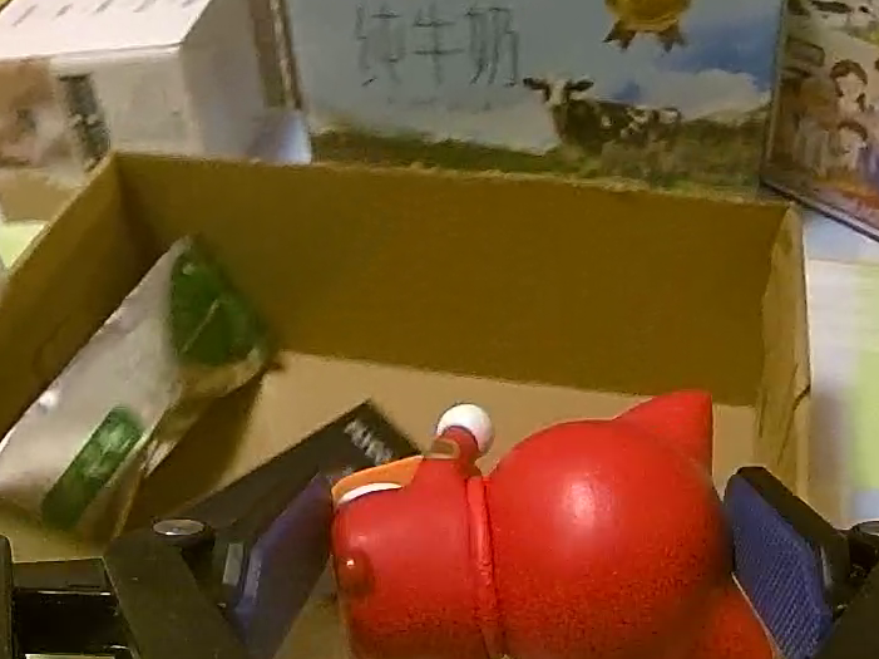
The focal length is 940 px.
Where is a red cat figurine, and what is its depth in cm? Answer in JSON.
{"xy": [583, 561], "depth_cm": 11.9}
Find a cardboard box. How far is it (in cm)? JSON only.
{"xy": [82, 68], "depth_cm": 53.3}
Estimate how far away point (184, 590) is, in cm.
8.2
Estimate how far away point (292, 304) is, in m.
0.485
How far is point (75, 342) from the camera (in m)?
0.414
